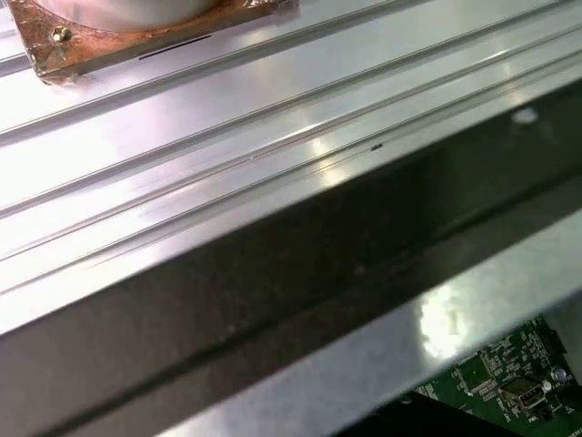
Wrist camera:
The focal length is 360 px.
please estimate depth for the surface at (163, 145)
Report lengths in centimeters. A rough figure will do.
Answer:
20
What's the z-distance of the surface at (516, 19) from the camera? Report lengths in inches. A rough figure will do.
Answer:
10
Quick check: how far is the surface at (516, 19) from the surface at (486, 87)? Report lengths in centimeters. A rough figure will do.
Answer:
6
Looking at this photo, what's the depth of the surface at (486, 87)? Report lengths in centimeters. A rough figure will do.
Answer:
23
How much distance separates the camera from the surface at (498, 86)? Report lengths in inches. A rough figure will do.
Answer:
9
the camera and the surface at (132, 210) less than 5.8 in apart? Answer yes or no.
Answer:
No
